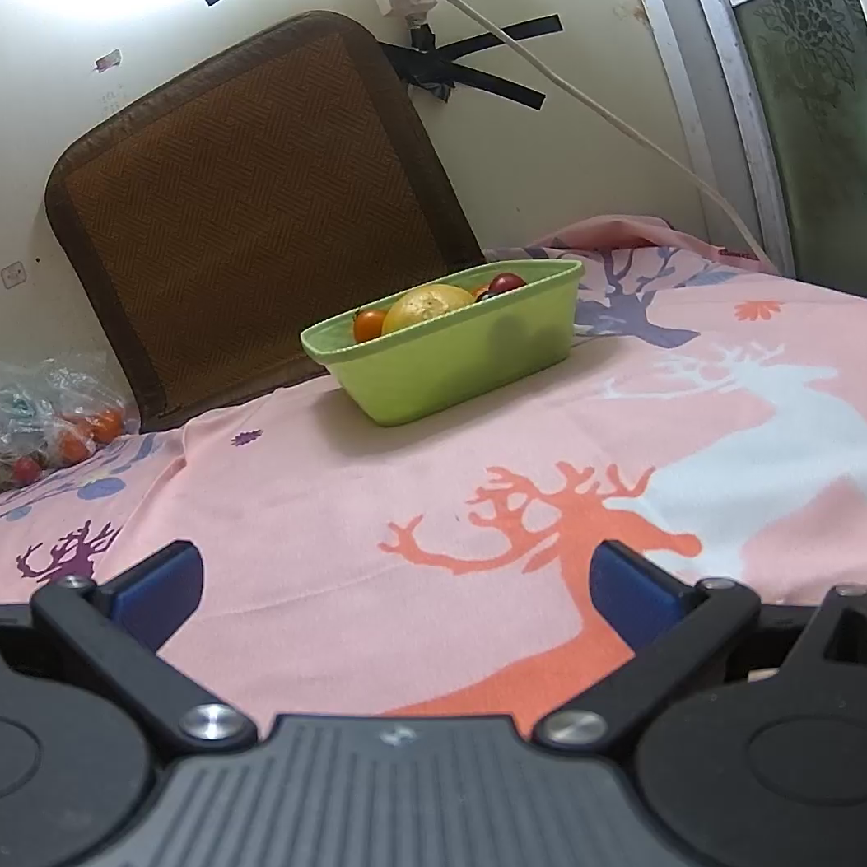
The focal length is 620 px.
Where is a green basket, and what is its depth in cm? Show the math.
Pixel: (441, 361)
Edge pixels: (339, 380), (577, 295)
Size in the image = √((577 − 339)² + (380 − 295)²) = 253 px
Real size ≈ 15.0 cm
Distance = focal length × real size / size in the image = 620 × 15.0 / 253 = 36.8 cm
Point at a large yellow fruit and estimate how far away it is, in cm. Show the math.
Pixel: (432, 298)
Edge pixels: (385, 317), (463, 289)
Size in the image = √((463 − 385)² + (317 − 289)²) = 83 px
Real size ≈ 5.1 cm
Distance = focal length × real size / size in the image = 620 × 5.1 / 83 = 38.1 cm
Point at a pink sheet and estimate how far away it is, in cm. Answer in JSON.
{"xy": [794, 440], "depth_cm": 19.8}
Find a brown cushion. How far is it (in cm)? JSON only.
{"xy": [277, 187], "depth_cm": 56.9}
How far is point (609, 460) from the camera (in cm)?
23.8
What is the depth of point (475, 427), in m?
0.315
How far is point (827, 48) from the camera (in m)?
0.352
